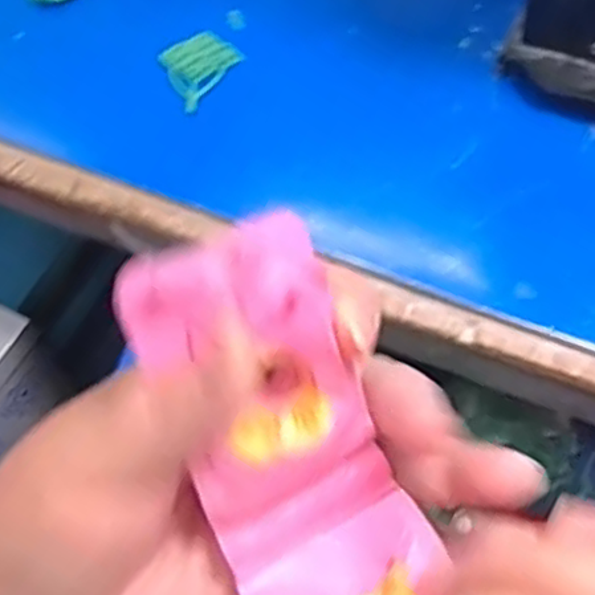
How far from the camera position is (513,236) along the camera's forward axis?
0.968 ft

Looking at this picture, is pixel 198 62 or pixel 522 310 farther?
pixel 198 62

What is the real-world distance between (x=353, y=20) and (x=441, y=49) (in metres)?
0.05

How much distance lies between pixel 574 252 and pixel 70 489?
0.627 ft

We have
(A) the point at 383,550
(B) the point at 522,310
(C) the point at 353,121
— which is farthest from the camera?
(C) the point at 353,121

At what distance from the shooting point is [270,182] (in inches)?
12.57

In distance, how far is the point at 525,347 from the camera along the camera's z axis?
27.8 centimetres

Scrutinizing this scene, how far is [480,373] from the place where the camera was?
0.31 metres

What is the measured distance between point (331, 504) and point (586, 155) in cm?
17.6

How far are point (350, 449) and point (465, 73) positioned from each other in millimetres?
188

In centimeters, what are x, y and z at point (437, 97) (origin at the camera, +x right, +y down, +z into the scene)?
(5.9, -8.4, 32.7)

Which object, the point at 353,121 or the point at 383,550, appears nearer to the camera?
the point at 383,550

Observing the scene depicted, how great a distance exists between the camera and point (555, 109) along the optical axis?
1.041ft

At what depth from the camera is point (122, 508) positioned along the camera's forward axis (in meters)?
0.18

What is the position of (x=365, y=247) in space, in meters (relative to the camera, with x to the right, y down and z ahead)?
(0.025, -0.019, 0.296)

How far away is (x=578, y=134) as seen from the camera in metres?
0.31

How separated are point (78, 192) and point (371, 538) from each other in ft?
0.63

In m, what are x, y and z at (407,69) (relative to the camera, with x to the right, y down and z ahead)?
(0.048, -0.099, 0.337)

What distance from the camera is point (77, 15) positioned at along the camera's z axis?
1.228 ft

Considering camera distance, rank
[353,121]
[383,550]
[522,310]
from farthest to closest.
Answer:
[353,121] > [522,310] > [383,550]

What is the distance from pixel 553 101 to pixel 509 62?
24 millimetres

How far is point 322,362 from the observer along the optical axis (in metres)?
0.20
